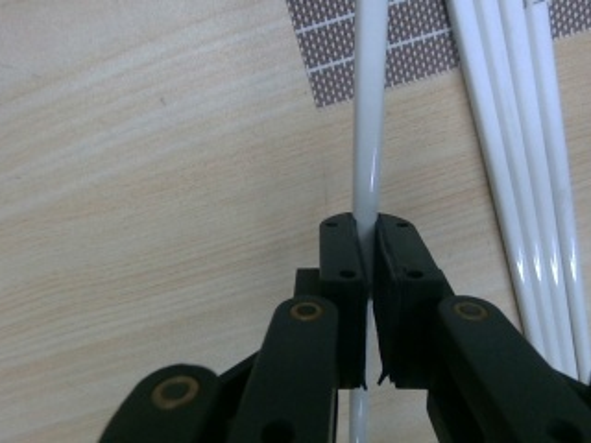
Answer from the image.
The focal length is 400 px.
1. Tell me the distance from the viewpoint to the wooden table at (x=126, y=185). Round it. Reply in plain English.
Maybe 14 centimetres.
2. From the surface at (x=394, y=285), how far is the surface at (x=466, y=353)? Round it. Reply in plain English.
Around 2 centimetres.
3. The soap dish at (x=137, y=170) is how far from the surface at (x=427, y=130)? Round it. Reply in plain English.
No soap dish in view, so I can't say.
